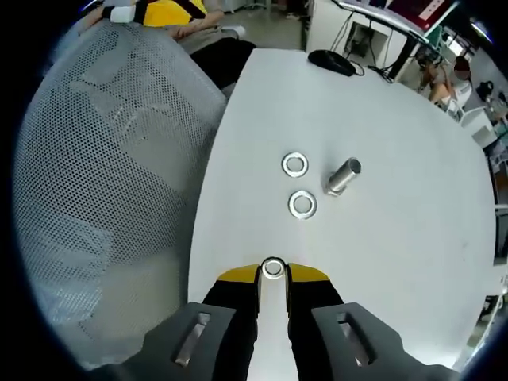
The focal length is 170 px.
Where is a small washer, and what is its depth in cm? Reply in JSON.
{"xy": [295, 155], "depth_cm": 22.5}
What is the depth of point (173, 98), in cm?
18.6
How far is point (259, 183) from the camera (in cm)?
21.7
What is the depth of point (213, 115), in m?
0.260
